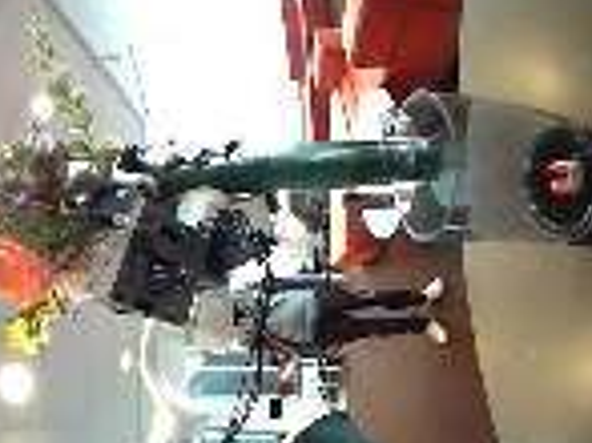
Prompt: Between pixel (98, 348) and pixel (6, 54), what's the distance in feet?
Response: 9 feet

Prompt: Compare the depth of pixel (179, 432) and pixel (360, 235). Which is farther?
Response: Pixel (360, 235)

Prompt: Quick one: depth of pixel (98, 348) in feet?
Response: 7 feet

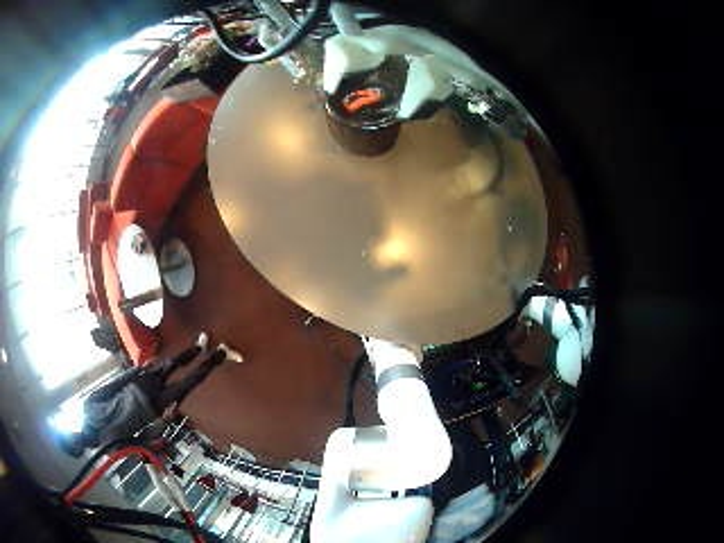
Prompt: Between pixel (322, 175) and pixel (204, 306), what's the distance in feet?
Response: 5 feet

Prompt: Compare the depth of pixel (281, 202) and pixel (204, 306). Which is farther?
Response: Pixel (204, 306)

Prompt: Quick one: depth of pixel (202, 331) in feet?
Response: 5 feet

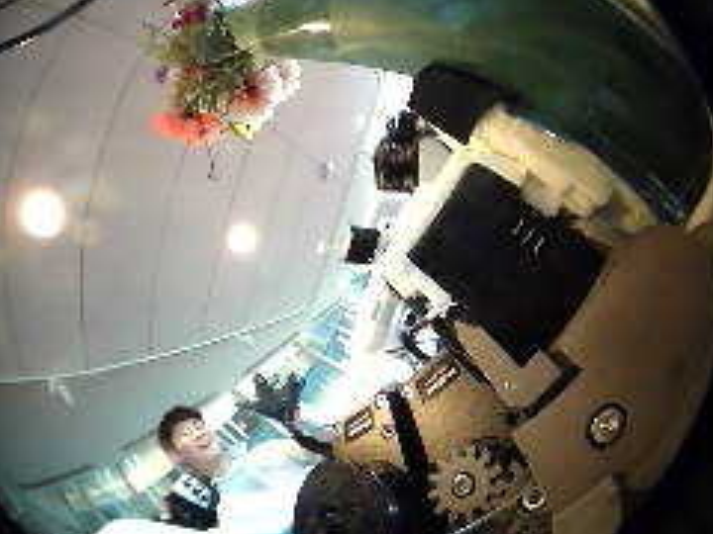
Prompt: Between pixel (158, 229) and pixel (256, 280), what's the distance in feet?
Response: 4 feet

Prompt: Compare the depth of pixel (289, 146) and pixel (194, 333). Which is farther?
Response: Pixel (289, 146)

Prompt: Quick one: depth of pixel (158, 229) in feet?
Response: 3 feet

